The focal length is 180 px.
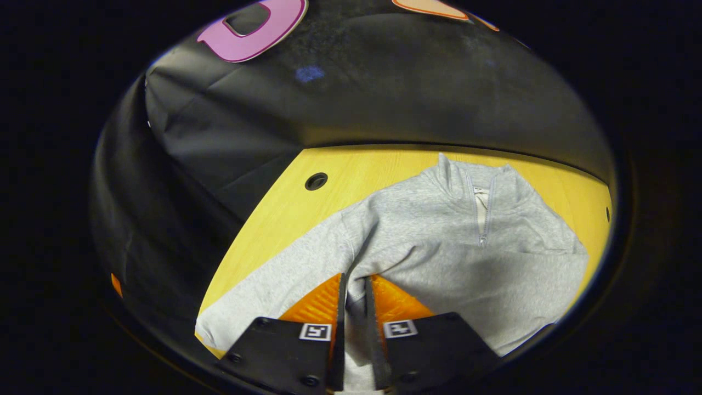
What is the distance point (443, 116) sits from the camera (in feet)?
0.798

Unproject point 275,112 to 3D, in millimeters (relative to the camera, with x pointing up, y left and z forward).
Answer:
(222, 167, 314)

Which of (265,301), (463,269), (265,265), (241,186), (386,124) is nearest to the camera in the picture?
(463,269)

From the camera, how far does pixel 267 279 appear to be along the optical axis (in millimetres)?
236

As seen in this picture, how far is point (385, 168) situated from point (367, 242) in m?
0.181

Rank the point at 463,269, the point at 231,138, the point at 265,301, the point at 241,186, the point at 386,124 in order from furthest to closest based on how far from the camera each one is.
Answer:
1. the point at 241,186
2. the point at 231,138
3. the point at 386,124
4. the point at 265,301
5. the point at 463,269

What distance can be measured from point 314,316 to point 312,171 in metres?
0.373

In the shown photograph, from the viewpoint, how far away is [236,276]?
0.852 ft

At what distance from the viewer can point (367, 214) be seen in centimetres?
24.4

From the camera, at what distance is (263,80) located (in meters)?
0.231

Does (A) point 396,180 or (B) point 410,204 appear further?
(A) point 396,180

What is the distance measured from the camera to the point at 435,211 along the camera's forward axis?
232 millimetres

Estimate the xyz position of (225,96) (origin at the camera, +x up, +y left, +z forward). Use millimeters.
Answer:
(272, 288, 246)

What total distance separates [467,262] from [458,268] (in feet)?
0.051

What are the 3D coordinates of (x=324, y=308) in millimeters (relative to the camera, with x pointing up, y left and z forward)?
(-73, 16, 88)

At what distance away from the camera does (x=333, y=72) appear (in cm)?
21.6

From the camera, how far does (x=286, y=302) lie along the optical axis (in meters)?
0.200

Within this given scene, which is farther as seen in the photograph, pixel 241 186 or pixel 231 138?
pixel 241 186

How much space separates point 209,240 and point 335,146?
74.0 centimetres

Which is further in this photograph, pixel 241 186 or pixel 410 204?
pixel 241 186

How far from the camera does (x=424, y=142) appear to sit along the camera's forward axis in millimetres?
333

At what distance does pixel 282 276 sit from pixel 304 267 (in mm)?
43

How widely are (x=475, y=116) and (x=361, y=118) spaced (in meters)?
0.217
